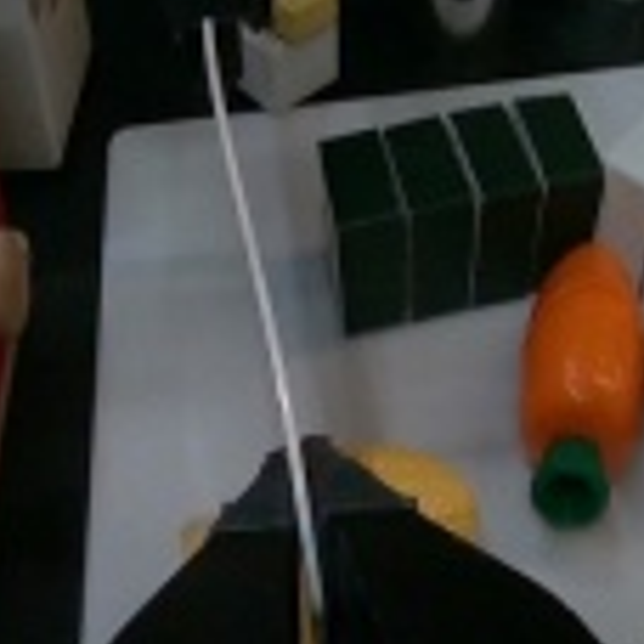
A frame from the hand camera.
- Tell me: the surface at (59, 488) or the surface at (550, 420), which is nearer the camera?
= surface at (550, 420)
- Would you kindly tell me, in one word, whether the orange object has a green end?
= Yes
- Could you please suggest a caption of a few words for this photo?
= Gripper above colorful objects on white board
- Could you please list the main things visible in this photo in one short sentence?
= A black gripper, a thin pale strip, a dark green block with pale lines, an orange carrot-like object and a partly hidden yellow object are in view over a white board.
